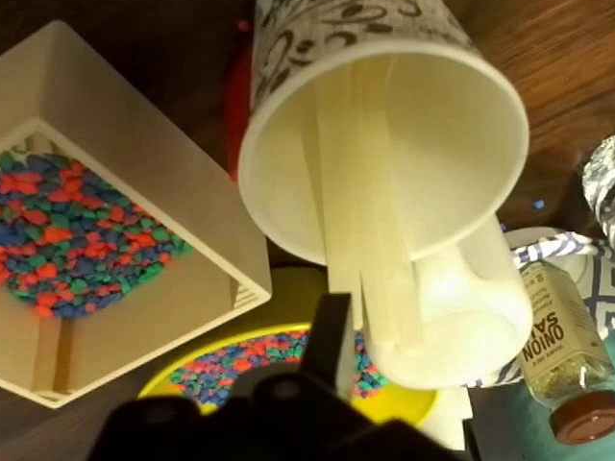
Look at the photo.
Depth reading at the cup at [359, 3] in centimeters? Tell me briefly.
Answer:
Maybe 20.5 cm.
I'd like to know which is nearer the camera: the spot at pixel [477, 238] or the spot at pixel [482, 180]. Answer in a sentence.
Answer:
The spot at pixel [482, 180] is in front.
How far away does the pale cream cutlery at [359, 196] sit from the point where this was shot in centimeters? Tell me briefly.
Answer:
About 21.6 cm.
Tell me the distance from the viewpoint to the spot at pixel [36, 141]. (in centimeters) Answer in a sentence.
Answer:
The depth is 33.3 cm.
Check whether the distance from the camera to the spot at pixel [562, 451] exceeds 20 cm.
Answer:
yes
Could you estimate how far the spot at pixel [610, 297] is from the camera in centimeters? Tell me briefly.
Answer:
Somewhere near 42.7 cm.
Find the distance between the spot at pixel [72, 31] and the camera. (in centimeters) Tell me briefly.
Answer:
Roughly 29.6 cm from the viewpoint.
